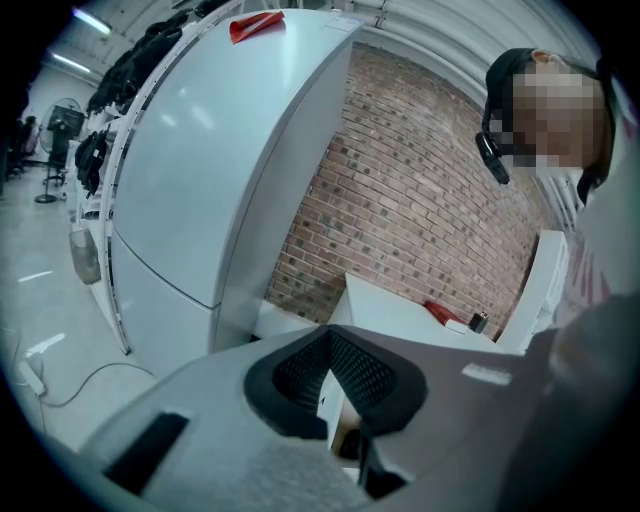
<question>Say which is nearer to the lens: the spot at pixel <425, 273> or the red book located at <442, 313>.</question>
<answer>The red book located at <442, 313></answer>
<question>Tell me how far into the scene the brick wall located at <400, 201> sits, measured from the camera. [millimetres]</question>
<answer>Around 794 millimetres</answer>
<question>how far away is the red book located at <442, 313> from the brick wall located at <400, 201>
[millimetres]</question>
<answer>Around 678 millimetres</answer>
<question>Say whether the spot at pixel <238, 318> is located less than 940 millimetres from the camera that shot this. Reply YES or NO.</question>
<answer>YES</answer>
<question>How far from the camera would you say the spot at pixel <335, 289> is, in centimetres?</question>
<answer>Around 88.2 centimetres</answer>
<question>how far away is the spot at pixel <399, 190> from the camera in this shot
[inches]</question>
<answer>Around 30.9 inches</answer>
